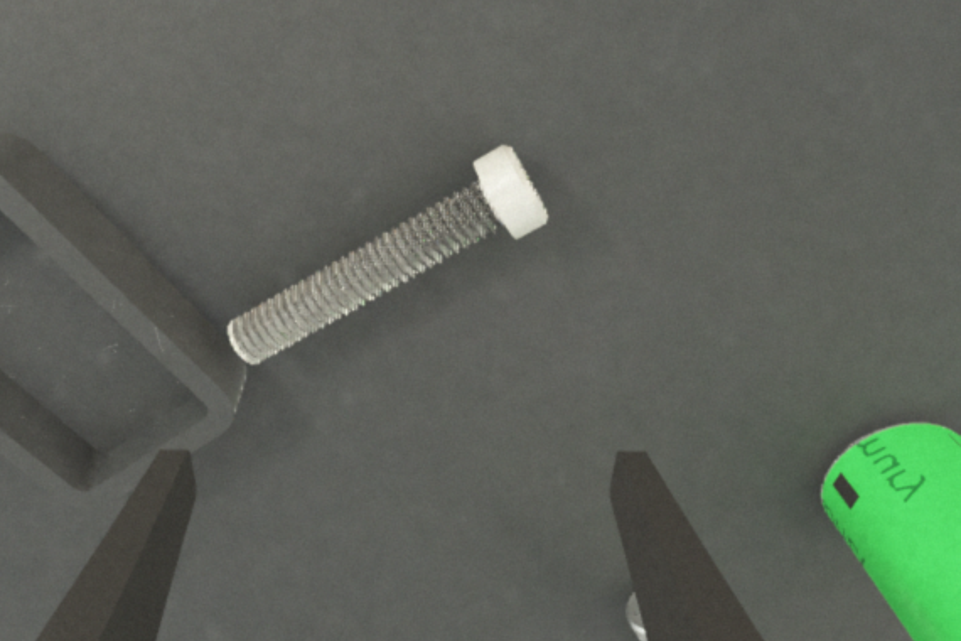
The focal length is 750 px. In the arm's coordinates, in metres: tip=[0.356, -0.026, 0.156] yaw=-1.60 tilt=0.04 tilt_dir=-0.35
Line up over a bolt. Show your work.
Bolt: at (395, 257)
Where the gripper would land: (402, 296)
Gap right in the image ≈ -0.002 m
Gap up in the image ≈ 0.022 m
Image right, in the arm's axes = (cos(yaw), sin(yaw)) = (cos(-1.60), sin(-1.60)) = (-0.029, -1.000)
Image up, in the arm's axes = (-sin(yaw), cos(yaw)) = (1.000, -0.029)
Move = gap right * image right + gap up * image up = -0.002 * (-0.029, -1.000) + 0.022 * (1.000, -0.029) = (0.022, 0.001) m
Target = tip + move = (0.356, -0.026) + (0.022, 0.001) = (0.378, -0.025) m
Length of the move = sqrt(0.022^2 + 0.001^2) = 0.022 m
Lined up before the move (within 0.02 m)? 0.022 >= 0.02, so no
